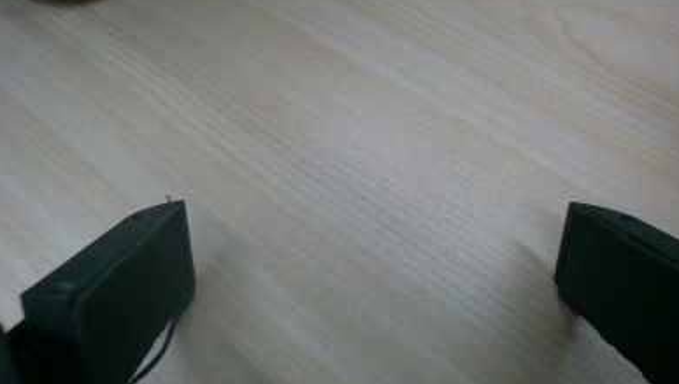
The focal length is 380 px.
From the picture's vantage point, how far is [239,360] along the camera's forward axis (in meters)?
0.092

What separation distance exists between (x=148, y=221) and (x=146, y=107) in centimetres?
6.9

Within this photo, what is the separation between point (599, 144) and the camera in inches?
4.64

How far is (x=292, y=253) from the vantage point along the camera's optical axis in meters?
0.104

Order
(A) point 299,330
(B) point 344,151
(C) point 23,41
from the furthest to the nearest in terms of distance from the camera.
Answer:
1. (C) point 23,41
2. (B) point 344,151
3. (A) point 299,330

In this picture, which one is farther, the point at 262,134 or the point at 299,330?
the point at 262,134

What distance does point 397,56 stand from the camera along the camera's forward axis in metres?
0.135

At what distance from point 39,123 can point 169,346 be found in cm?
8.8

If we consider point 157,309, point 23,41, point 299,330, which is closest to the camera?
point 157,309

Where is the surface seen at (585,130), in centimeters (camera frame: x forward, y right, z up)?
(12.0, 7.8, 2.0)

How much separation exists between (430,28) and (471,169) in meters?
0.060

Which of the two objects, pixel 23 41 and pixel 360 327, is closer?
pixel 360 327

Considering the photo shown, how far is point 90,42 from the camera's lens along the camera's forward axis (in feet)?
0.458

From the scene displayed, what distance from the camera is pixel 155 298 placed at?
0.229 feet

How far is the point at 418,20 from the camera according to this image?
0.469ft

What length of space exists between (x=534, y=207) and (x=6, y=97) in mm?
174

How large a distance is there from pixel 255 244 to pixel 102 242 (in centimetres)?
4.4

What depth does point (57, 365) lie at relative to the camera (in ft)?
0.174

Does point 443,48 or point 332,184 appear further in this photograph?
point 443,48

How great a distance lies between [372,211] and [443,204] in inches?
0.80

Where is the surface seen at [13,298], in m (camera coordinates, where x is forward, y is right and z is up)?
(0.099, -0.085, -0.028)

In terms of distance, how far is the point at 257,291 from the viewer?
9.9 cm

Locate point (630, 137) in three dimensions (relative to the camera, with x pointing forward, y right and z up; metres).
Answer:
(0.119, 0.092, 0.017)
